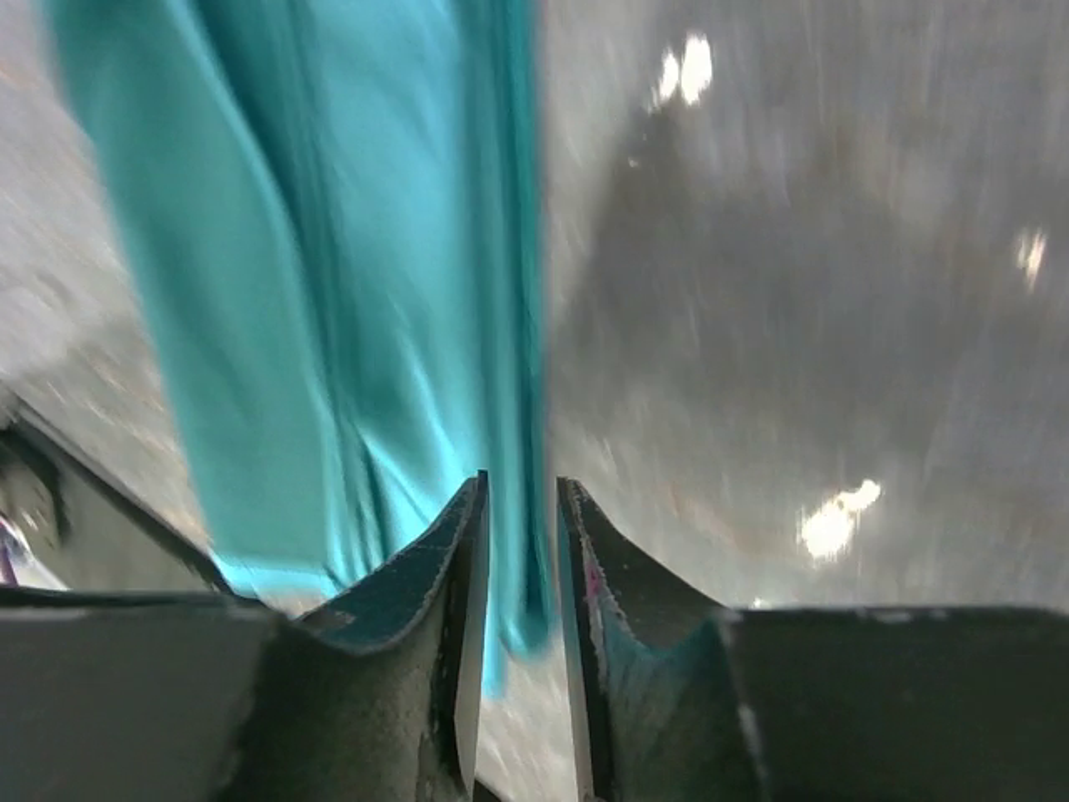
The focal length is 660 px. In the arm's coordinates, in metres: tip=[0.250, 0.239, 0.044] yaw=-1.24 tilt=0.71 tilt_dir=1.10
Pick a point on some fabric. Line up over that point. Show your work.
Fabric: at (318, 166)
Spot straight below the gripper: (583, 444)
Error right in the image ~ -0.083 m
Error up in the image ~ 0.069 m
Image right, in the arm's axes = (cos(yaw), sin(yaw)) = (cos(-1.24), sin(-1.24)) = (0.325, -0.946)
Image up, in the arm's axes = (-sin(yaw), cos(yaw)) = (0.946, 0.325)
Move = error right * image right + error up * image up = -0.083 * (0.325, -0.946) + 0.069 * (0.946, 0.325) = (0.038, 0.101) m
New position = tip + move = (0.250, 0.239) + (0.038, 0.101) = (0.288, 0.340) m
Length of the move = sqrt(0.038**2 + 0.101**2) = 0.108 m
Lined up before the move (within 0.02 m)? 0.108 >= 0.02, so no
